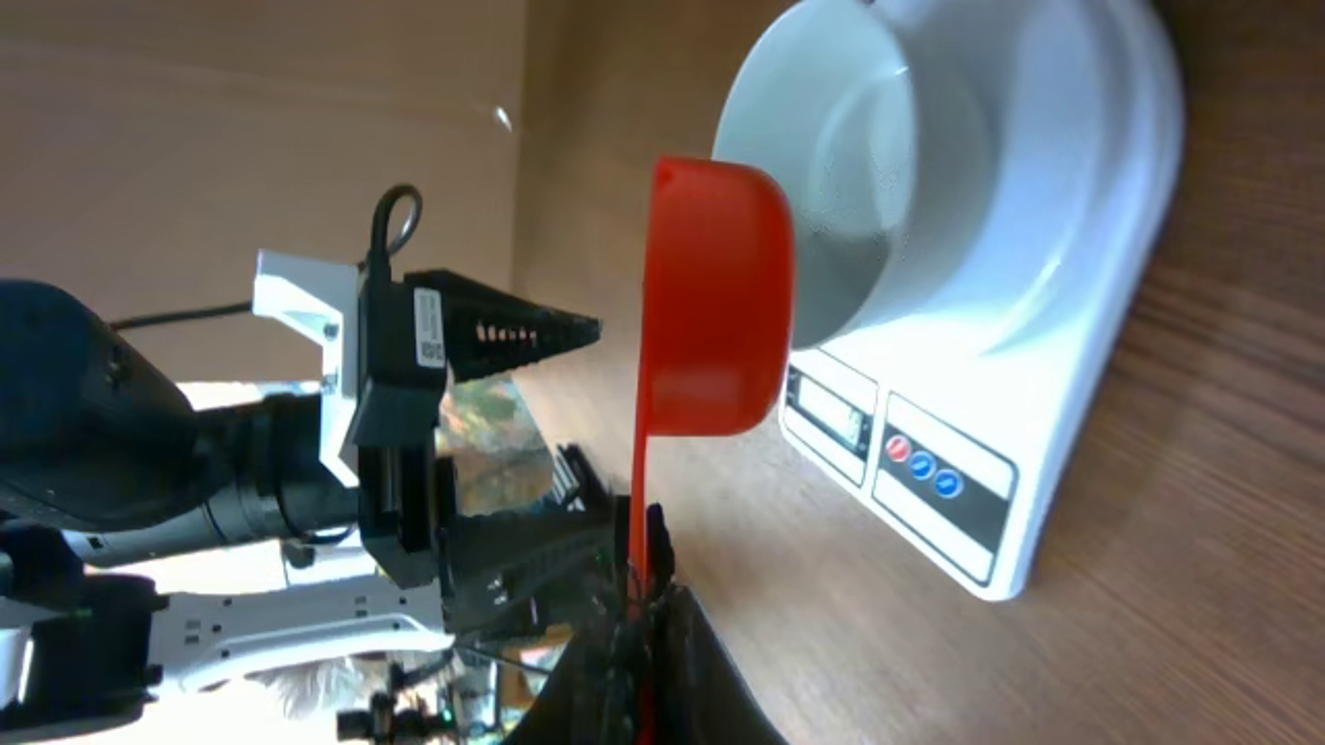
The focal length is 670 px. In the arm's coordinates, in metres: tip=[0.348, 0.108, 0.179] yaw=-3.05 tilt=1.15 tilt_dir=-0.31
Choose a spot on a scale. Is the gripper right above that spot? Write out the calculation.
Scale: pixel (936, 402)
Going straight down, the gripper lands at: (1311, 485)
Offset right in the picture ~ -0.106 m
Offset up in the picture ~ 0.012 m
Picture right, in the arm's axes = (cos(yaw), sin(yaw)) = (cos(-3.05), sin(-3.05)) = (-0.996, -0.091)
Picture up, in the arm's axes = (-sin(yaw), cos(yaw)) = (0.091, -0.996)
Move = offset right * picture right + offset up * picture up = -0.106 * (-0.996, -0.091) + 0.012 * (0.091, -0.996) = (0.107, -0.002) m
Target = tip + move = (0.348, 0.108) + (0.107, -0.002) = (0.455, 0.106) m
Distance to move = sqrt(0.107**2 + (-0.002)**2) = 0.107 m
Lined up (within 0.02 m)? 0.107 >= 0.02, so no
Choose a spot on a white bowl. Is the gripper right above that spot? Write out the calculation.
White bowl: pixel (849, 112)
Going straight down, the gripper lands at: (1311, 485)
Offset right in the picture ~ -0.134 m
Offset up in the picture ~ 0.128 m
Picture right, in the arm's axes = (cos(yaw), sin(yaw)) = (cos(-3.05), sin(-3.05)) = (-0.996, -0.091)
Picture up, in the arm's axes = (-sin(yaw), cos(yaw)) = (0.091, -0.996)
Move = offset right * picture right + offset up * picture up = -0.134 * (-0.996, -0.091) + 0.128 * (0.091, -0.996) = (0.145, -0.115) m
Target = tip + move = (0.348, 0.108) + (0.145, -0.115) = (0.493, -0.007) m
Distance to move = sqrt(0.145**2 + (-0.115)**2) = 0.185 m
Lined up (within 0.02 m)? 0.185 >= 0.02, so no
